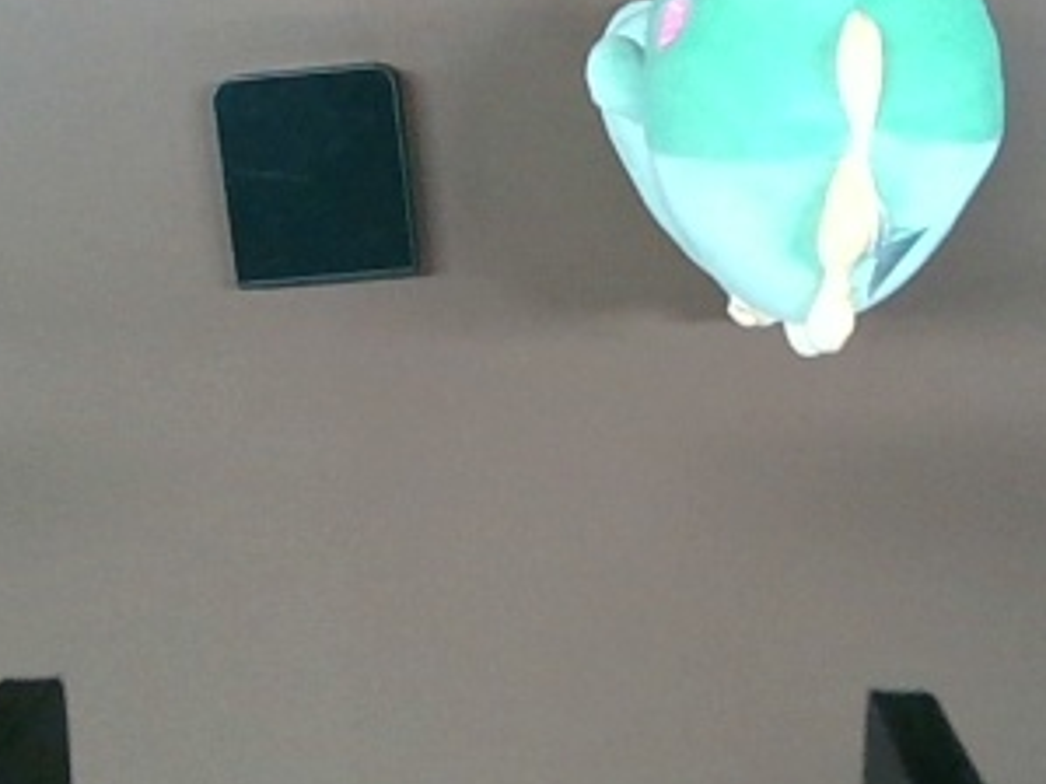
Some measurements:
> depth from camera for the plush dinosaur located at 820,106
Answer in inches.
14.0 inches.
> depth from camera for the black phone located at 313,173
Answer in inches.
21.1 inches.
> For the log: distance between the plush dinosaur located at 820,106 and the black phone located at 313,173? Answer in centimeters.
24.7 centimeters.
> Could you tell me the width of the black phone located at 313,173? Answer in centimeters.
7.4 centimeters.
